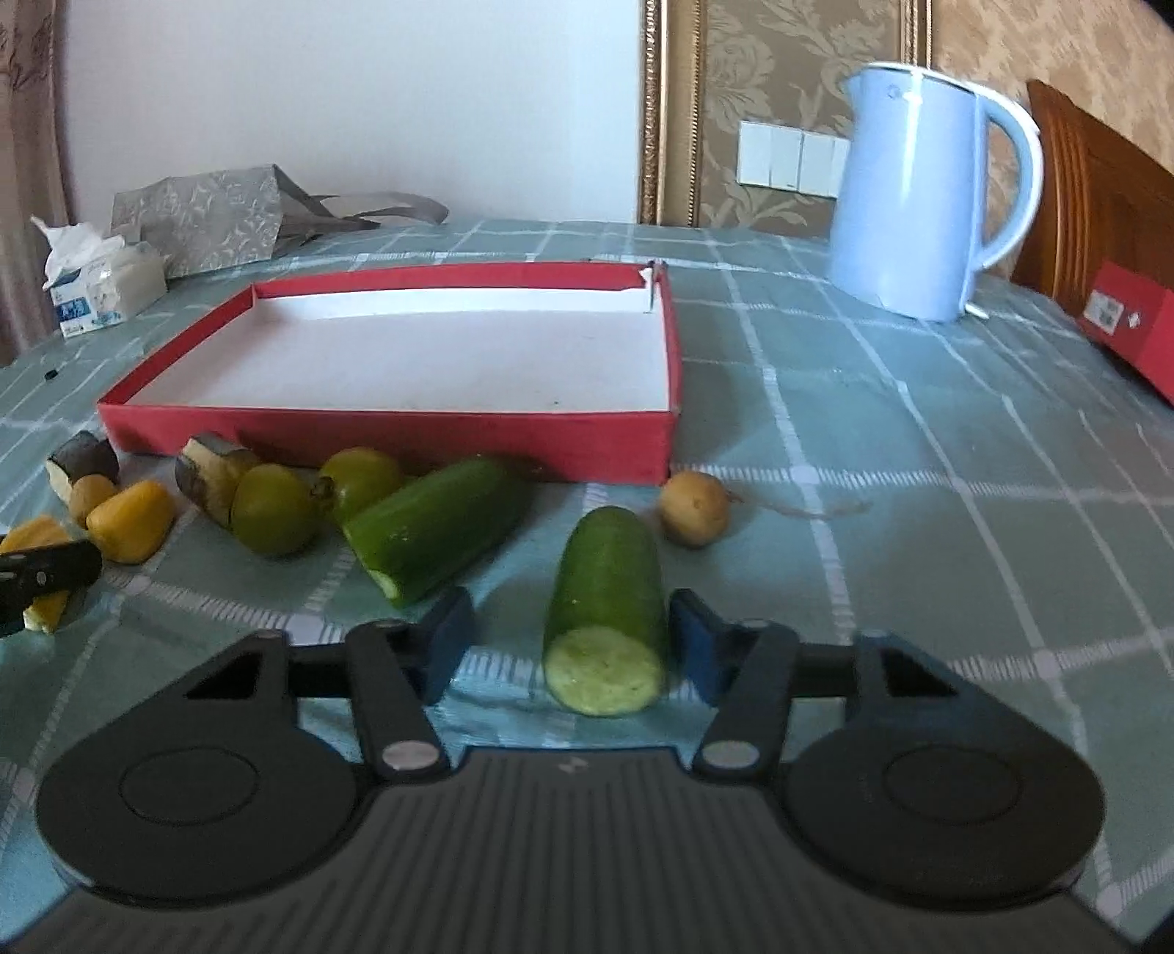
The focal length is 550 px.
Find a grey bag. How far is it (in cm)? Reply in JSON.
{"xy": [234, 216], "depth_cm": 50.8}
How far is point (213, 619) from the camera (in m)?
0.161
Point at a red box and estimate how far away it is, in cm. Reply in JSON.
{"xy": [548, 362], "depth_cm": 30.5}
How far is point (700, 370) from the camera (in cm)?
31.0
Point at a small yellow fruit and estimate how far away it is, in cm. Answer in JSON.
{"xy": [695, 501], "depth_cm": 18.7}
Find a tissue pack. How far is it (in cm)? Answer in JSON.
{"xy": [124, 273], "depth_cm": 42.4}
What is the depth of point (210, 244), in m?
0.514
